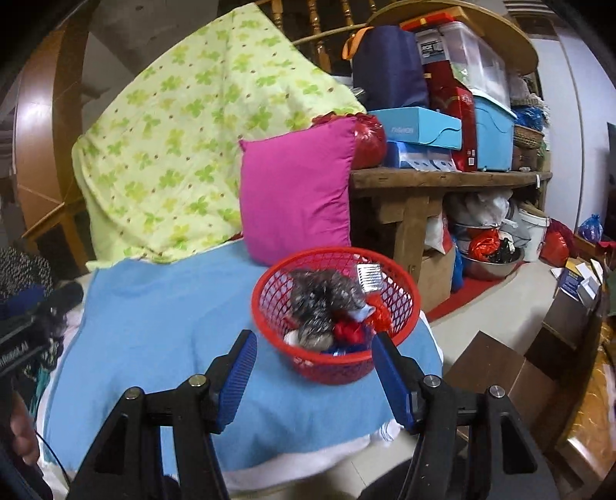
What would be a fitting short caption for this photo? Robot grippers in a cluttered room
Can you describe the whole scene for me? A cluttered indoor space is seen from behind black gripper fingers, with a red basket of bagged items on a blue-covered surface. A magenta pillow leans against a yellow-green patterned cloth behind it. To the right, a wooden table is piled with boxes and containers, and more boxes and bags sit around the floor.
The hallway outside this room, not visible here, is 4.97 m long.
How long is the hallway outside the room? The hallway is 4.97 m long.
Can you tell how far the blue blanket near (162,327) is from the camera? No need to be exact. 49 cm.
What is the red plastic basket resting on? The blue cloth
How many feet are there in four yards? There are 12 feet in four yards.
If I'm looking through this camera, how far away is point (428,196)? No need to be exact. 64 cm.
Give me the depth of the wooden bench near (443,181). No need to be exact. 59 cm.
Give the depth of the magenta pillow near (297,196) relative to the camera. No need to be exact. 50 cm.
